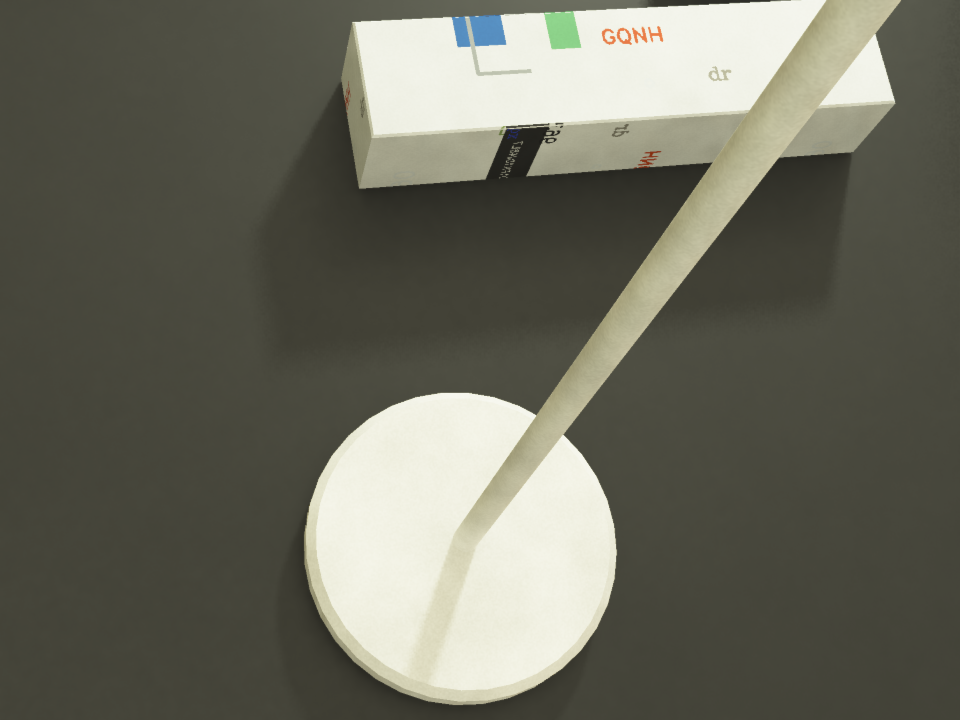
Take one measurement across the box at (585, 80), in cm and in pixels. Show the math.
Real size ≈ 5.7 cm
Edge pixels: (582, 11), (590, 171)
Size in pixels = √((590 - 582)² + (171 - 11)²) = 160 px
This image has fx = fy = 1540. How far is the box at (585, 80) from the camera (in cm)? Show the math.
Depth = focal length · real size / size in pixels = 1540 · 5.7 / 160 = 54.9 cm
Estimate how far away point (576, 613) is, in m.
0.491
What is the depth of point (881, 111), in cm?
55.8
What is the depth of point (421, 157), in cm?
52.9
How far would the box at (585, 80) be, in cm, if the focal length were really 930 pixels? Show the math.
Depth = focal length · real size / size in pixels = 930 · 5.7 / 160 = 33.1 cm
